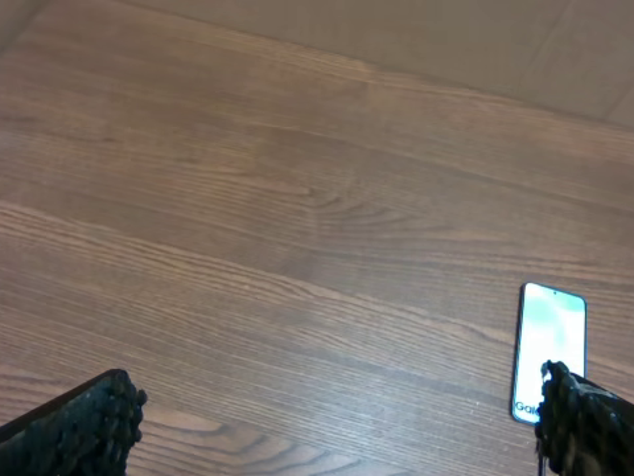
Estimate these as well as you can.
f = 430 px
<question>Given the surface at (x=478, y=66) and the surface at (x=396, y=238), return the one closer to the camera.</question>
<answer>the surface at (x=396, y=238)</answer>
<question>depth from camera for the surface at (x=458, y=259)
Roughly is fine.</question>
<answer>~20 inches</answer>
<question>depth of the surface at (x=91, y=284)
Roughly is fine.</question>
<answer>~19 inches</answer>
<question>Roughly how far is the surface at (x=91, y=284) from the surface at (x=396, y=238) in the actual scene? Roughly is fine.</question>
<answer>~14 inches</answer>
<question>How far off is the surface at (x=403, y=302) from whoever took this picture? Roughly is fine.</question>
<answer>~19 inches</answer>
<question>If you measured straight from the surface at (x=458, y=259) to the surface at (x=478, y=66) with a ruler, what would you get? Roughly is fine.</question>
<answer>~12 inches</answer>
